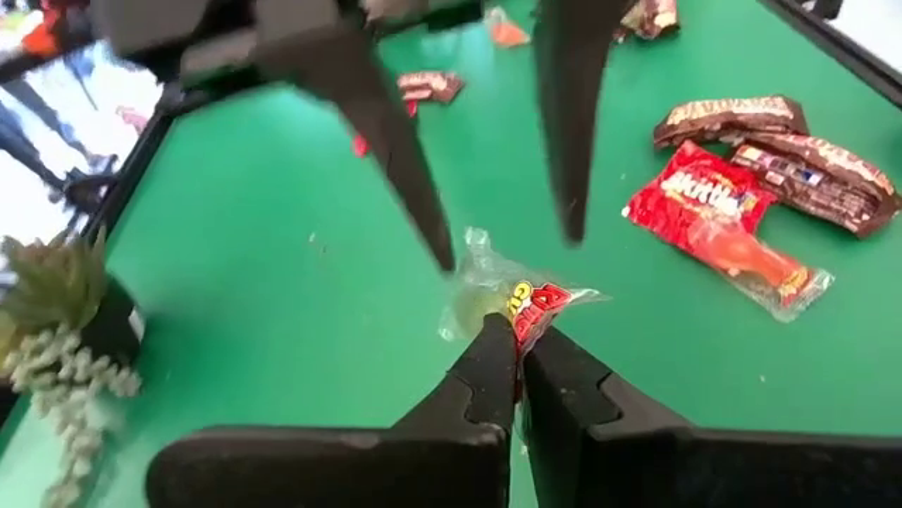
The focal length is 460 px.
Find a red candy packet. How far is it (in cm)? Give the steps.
Location: (702, 203)
Opposite edges: (713, 267), (764, 191)
Size in the image = sqrt((764 - 713)**2 + (267 - 191)**2) = 92 px
Physical size ~ 5.6 cm
Distance = focal length * physical size / size in the image = 460 * 5.6 / 92 = 28.0 cm
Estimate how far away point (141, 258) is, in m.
0.467
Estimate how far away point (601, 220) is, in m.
0.313
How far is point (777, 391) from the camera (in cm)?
21.9
